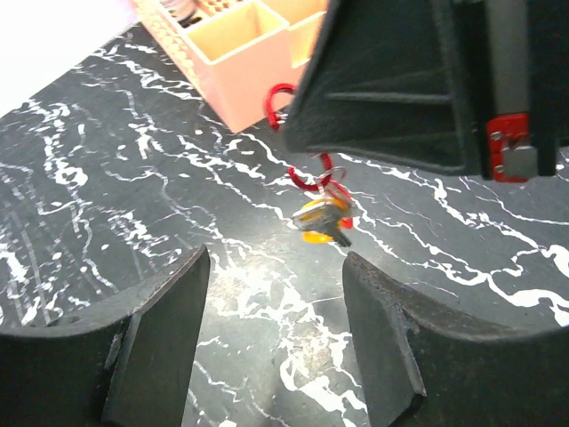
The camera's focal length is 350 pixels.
Tell me the distance from the viewpoint to the spot at pixel column 505, row 68. Roughly 0.067 m from the viewpoint.
Find the difference in distance from the camera, the spot at pixel column 85, row 221 versus the spot at pixel column 420, row 99. Estimated 0.258 m.
Which one's further back, the spot at pixel column 246, row 65 or the spot at pixel column 421, row 278? The spot at pixel column 246, row 65.
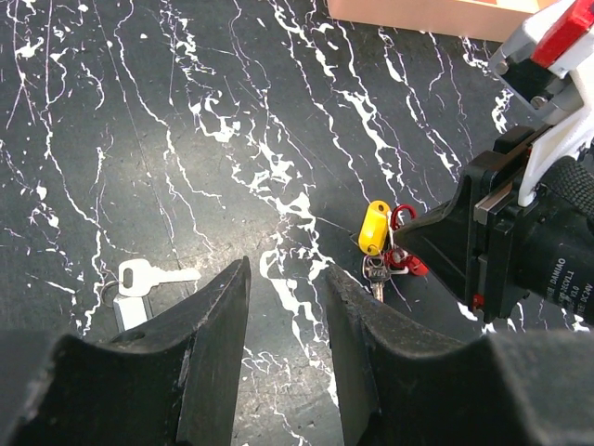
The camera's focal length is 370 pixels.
Tell me the distance from the viewpoint to the spot at pixel column 427, row 27. Roughly 0.370 m from the viewpoint.
Which one's further back, the spot at pixel column 472, row 293 or the spot at pixel column 341, row 206? The spot at pixel column 341, row 206.
